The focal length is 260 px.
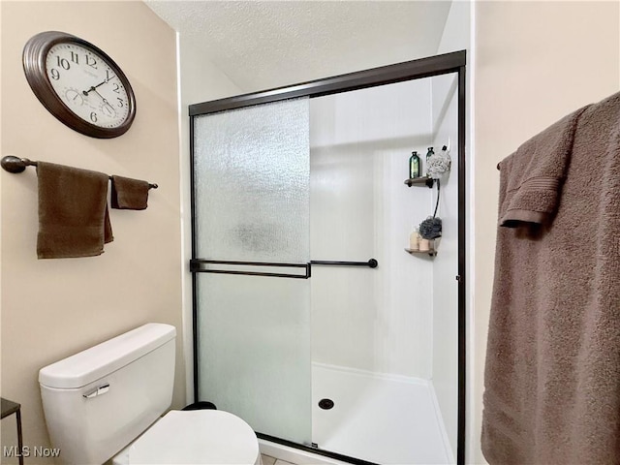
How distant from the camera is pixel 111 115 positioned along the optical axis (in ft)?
3.74

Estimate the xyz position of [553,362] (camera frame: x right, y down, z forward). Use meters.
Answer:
(0.38, 0.20, 0.41)

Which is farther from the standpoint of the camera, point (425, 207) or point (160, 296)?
point (425, 207)

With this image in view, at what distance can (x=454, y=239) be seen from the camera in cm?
129

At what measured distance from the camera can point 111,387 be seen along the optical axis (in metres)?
0.94

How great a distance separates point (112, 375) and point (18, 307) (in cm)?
38

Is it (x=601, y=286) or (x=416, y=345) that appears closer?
(x=601, y=286)

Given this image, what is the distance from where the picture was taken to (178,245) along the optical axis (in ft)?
4.92

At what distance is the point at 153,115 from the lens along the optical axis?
1.36m

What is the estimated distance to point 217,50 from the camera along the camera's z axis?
5.36ft

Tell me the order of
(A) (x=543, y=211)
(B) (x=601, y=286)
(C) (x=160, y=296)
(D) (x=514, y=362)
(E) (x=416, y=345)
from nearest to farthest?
(B) (x=601, y=286) < (A) (x=543, y=211) < (D) (x=514, y=362) < (C) (x=160, y=296) < (E) (x=416, y=345)

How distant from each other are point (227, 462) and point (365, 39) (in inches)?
82.8

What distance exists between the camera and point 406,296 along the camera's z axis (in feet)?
6.56

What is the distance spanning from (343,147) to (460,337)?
1558mm

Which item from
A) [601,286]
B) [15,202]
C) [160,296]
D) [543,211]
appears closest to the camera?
[601,286]

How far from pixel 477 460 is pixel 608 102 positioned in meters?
1.31

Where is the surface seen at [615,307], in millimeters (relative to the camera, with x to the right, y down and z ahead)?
(368, 91, 312)

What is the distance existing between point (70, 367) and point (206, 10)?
169 centimetres

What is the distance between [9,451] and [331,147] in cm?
225

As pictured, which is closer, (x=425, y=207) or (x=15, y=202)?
(x=15, y=202)

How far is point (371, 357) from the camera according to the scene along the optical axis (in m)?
2.11

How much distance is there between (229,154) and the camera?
1496mm

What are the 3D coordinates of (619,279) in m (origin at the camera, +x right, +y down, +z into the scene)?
(0.37, 0.06, 0.31)
